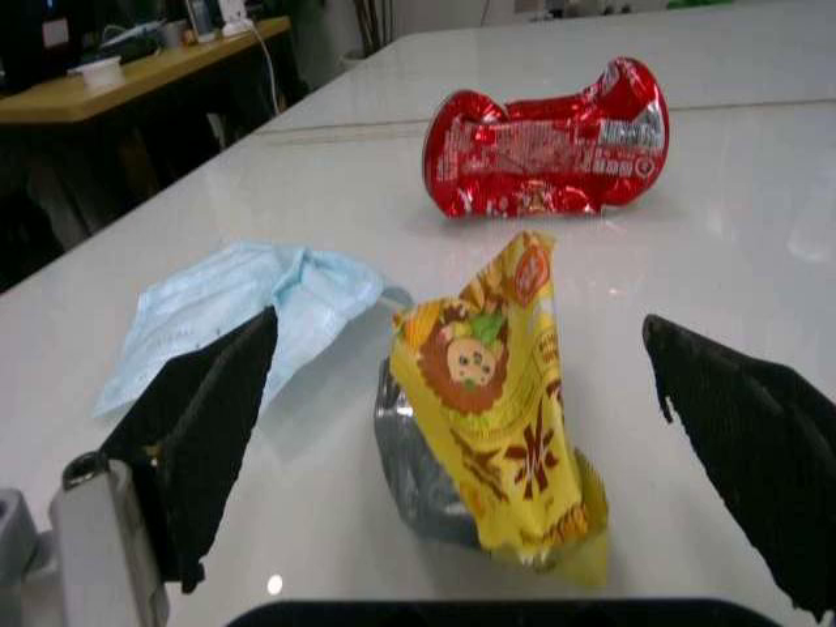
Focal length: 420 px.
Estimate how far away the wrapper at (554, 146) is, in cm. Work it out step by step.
Physical size ≈ 12.8 cm
Edges: (423, 174), (668, 122)
Size in the image = √((668 - 423)² + (174 - 122)²) = 250 px
Depth = focal length × physical size / size in the image = 420 × 12.8 / 250 = 21.5 cm
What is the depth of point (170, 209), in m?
0.343
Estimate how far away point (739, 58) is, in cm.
38.2
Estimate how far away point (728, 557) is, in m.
0.116
